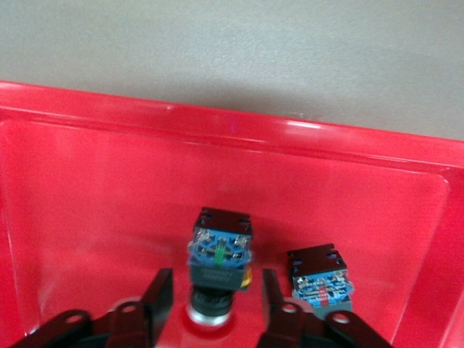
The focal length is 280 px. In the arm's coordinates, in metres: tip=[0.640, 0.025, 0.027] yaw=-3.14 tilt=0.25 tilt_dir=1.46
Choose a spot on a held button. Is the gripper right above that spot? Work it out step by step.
Held button: at (219, 253)
Where the gripper would land: (217, 277)
Error right in the image ≈ 0.001 m
Error up in the image ≈ 0.015 m
Image right, in the arm's axes = (cos(yaw), sin(yaw)) = (cos(-3.14), sin(-3.14)) = (-1.000, -0.002)
Image up, in the arm's axes = (-sin(yaw), cos(yaw)) = (0.002, -1.000)
Move = error right × image right + error up × image up = 0.001 × (-1.000, -0.002) + 0.015 × (0.002, -1.000) = (-0.001, -0.015) m
Target = tip + move = (0.640, 0.025) + (-0.001, -0.015) = (0.639, 0.010) m
Distance to move = √((-0.001)² + (-0.015)²) = 0.015 m
Lined up (within 0.02 m)? 0.015 < 0.02, so yes
